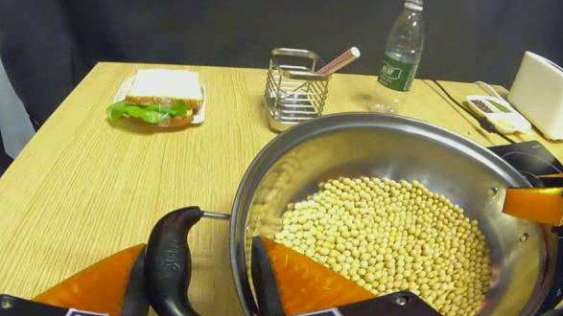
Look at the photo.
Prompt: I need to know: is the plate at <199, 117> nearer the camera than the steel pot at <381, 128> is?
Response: No

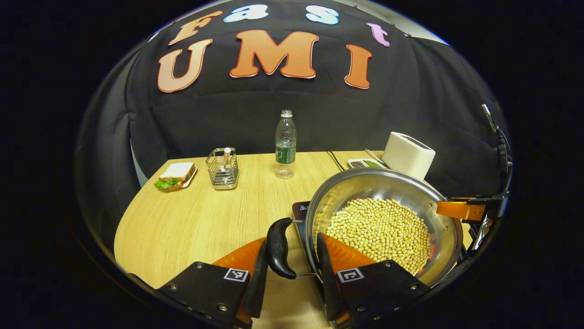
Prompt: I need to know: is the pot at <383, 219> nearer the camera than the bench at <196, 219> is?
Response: Yes

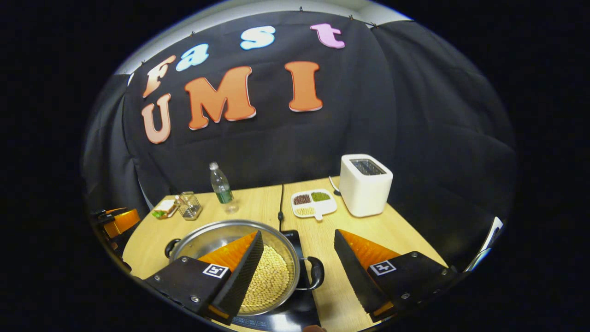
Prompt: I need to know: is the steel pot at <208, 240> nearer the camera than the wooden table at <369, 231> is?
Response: Yes

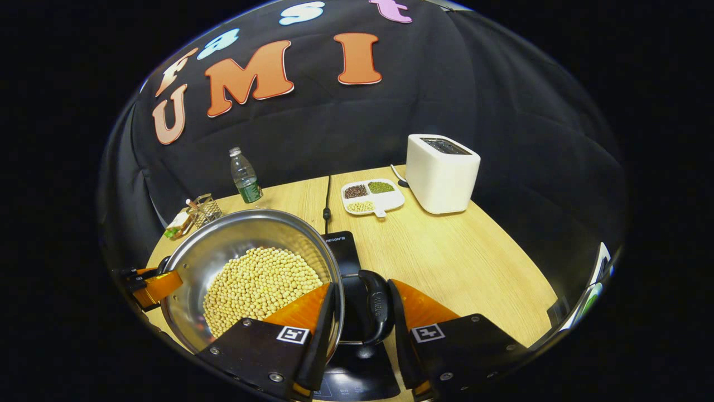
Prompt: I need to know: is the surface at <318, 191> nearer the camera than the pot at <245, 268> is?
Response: No

